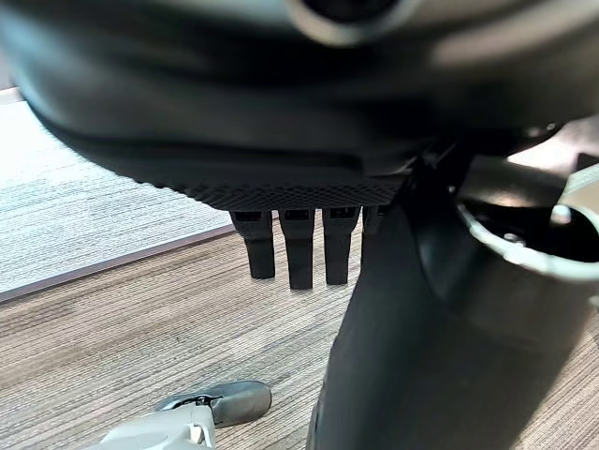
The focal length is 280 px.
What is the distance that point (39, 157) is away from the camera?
609 mm

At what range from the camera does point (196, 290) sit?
0.582 meters

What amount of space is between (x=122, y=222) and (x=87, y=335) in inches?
8.79

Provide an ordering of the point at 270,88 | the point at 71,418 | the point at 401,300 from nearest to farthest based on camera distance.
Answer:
the point at 270,88, the point at 401,300, the point at 71,418

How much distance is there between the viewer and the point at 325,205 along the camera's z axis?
9.0cm

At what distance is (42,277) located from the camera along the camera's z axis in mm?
527

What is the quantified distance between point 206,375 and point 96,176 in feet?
1.615

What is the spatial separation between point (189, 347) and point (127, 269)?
0.657ft

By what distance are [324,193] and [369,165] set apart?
20 millimetres

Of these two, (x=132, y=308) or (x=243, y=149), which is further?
(x=132, y=308)

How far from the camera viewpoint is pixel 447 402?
0.220 feet

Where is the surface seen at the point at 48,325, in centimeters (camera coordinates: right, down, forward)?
(-47.8, 16.2, 50.7)

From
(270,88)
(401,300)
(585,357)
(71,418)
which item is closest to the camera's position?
(270,88)

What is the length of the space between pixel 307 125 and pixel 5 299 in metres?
0.726

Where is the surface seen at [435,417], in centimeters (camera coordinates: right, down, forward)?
(3.0, 4.5, 7.0)

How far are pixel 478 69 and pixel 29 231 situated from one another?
0.770m

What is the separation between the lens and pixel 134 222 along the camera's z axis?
600mm

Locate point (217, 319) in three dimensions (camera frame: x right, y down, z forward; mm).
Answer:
(-193, 167, 571)

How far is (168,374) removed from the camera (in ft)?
1.700

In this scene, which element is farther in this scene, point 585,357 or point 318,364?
point 585,357

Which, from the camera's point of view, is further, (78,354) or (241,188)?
(78,354)

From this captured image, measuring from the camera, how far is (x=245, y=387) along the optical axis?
0.525m

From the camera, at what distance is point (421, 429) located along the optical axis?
73mm
